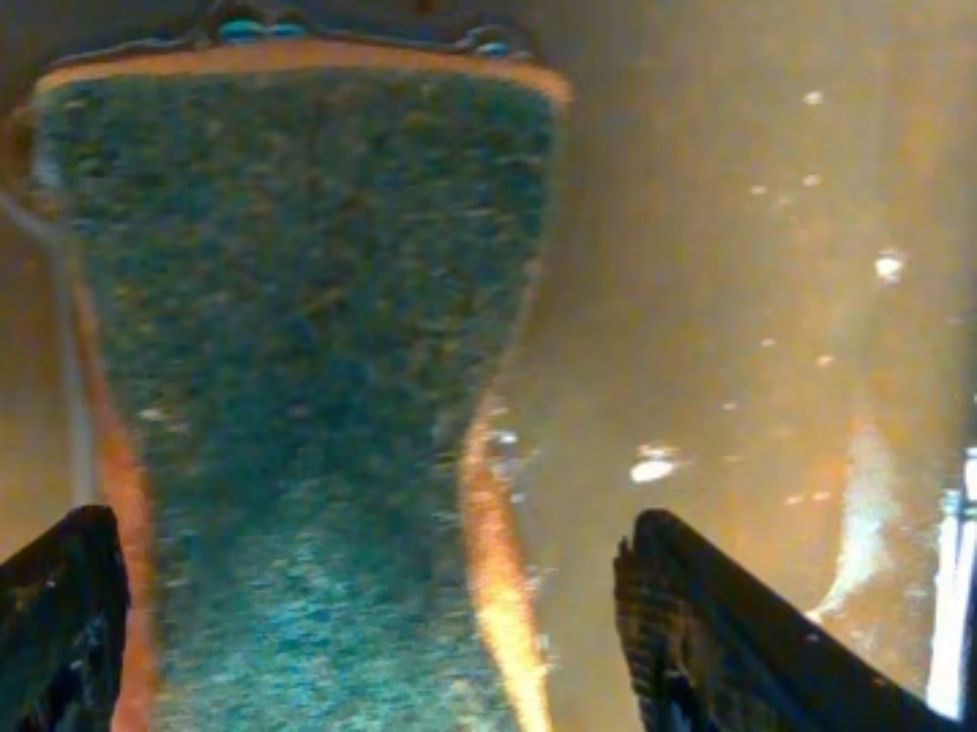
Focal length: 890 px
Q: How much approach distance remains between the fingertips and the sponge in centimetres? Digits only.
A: 1.2
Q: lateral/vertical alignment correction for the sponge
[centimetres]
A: 0.7 to the left, then 3.8 up
